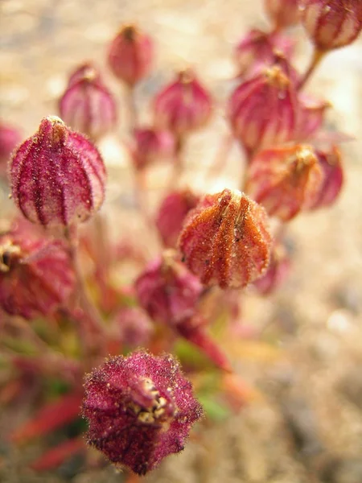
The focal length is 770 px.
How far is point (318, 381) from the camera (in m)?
0.14
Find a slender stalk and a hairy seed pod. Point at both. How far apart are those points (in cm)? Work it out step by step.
Slender stalk: pixel (84, 297), depth ~ 10.2 cm
Hairy seed pod: pixel (139, 410), depth ~ 7.3 cm
Offset across the image ~ 1.2 cm
Depth offset = 10.2 - 7.3 = 2.9 cm
Total distance = sqrt(offset across the image**2 + depth offset**2) = sqrt(1.2**2 + 2.9**2) = 3.1 cm
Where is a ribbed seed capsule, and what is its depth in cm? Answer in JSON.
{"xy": [57, 175], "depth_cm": 8.1}
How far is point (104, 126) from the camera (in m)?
0.11
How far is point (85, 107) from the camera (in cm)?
10.4
